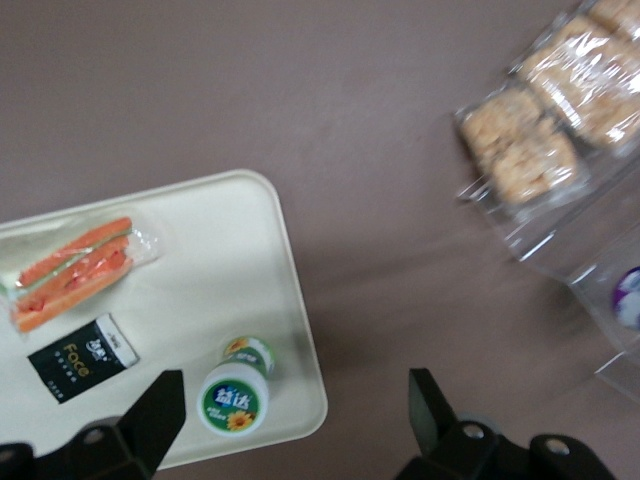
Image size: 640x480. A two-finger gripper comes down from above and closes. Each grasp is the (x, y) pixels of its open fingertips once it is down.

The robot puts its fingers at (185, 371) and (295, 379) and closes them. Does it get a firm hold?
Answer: Yes

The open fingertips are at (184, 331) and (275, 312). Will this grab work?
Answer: No

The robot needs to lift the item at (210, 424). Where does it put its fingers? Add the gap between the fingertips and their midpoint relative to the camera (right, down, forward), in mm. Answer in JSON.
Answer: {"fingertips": [[195, 373], [281, 402]], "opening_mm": 74, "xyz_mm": [-70, 121, 315]}

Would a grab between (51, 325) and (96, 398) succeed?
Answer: Yes

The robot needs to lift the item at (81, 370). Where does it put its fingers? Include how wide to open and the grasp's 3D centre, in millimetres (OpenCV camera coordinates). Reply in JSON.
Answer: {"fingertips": [[55, 330], [98, 390]], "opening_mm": 71, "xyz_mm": [-237, 115, 366]}

